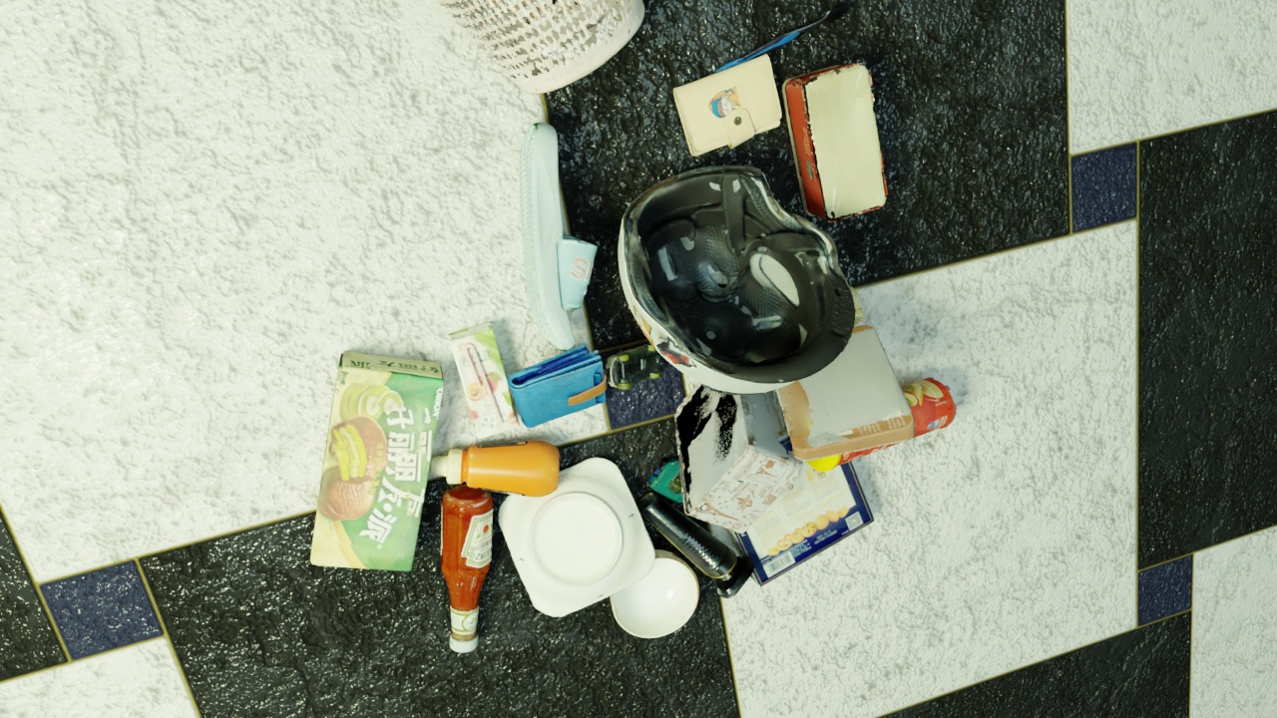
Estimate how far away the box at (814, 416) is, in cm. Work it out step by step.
Endpoints: (680, 469), (903, 393)
Physical size ≈ 26.8 cm
Apparent size = √((903 − 680)² + (469 − 393)²) = 236 px
Focal length ≈ 920 px
Distance = focal length × physical size ÷ apparent size = 920 × 26.8 ÷ 236 = 104.5 cm
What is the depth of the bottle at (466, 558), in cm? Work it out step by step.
Endpoints: (468, 486), (464, 652)
Physical size ≈ 19.9 cm
Apparent size = √((468 − 464)² + (652 − 486)²) = 166 px
Distance = focal length × physical size ÷ apparent size = 920 × 19.9 ÷ 166 = 110.3 cm
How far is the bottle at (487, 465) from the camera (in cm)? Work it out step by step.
Endpoints: (431, 469), (560, 469)
Physical size ≈ 15.1 cm
Apparent size = 560 − 431 = 129 px
Distance = focal length × physical size ÷ apparent size = 920 × 15.1 ÷ 129 = 107.7 cm
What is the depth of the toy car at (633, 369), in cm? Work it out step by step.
Endpoints: (606, 378), (660, 357)
Physical size ≈ 6.7 cm
Apparent size = √((660 − 606)² + (378 − 357)²) = 58 px
Distance = focal length × physical size ÷ apparent size = 920 × 6.7 ÷ 58 = 106.3 cm
